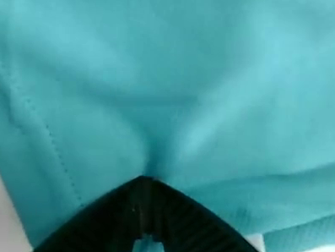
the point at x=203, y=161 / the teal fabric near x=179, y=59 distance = 3.4 centimeters
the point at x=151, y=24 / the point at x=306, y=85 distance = 5.1 centimeters
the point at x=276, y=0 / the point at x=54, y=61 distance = 6.6 centimeters
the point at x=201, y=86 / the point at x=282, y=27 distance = 2.9 centimeters
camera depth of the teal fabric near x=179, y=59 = 11.4 centimeters
